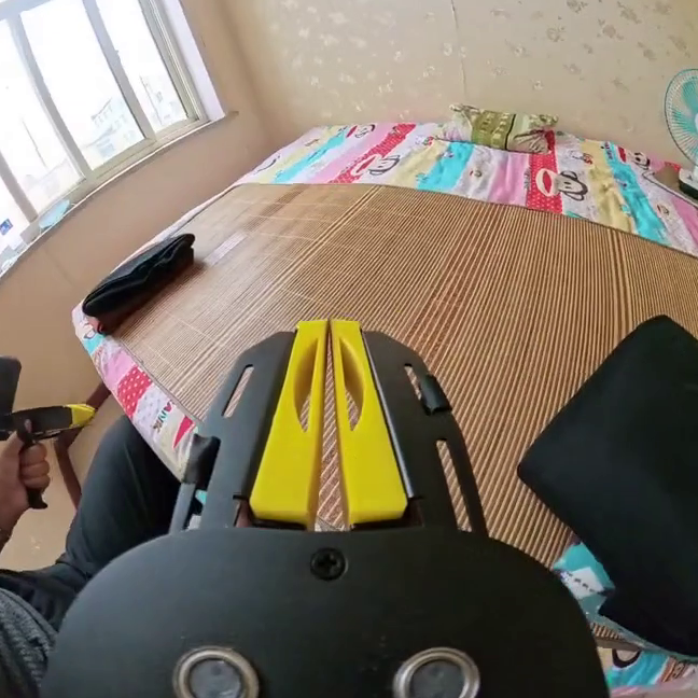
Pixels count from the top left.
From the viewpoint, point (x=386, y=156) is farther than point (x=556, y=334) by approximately 57.8 cm.
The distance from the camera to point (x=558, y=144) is 84.1 cm.
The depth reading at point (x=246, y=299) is 65.1 cm.
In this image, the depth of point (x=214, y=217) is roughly 100.9 cm.
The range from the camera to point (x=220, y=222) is 96.4 cm.
